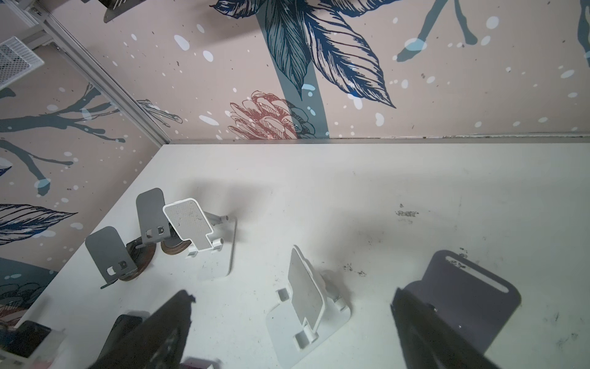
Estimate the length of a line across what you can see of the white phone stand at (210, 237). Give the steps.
Real size ≈ 14.3 cm
Endpoints: (190, 198), (229, 272)
Apparent size = √((229 − 190)² + (272 − 198)²) = 84 px
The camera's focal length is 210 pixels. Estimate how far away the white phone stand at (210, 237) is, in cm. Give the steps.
Depth = focal length × real size ÷ apparent size = 210 × 14.3 ÷ 84 = 35.8 cm
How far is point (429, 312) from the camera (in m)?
0.077
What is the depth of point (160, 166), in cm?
66.1
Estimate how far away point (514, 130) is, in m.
0.354
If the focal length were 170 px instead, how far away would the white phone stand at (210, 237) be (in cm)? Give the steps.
Depth = focal length × real size ÷ apparent size = 170 × 14.3 ÷ 84 = 28.9 cm
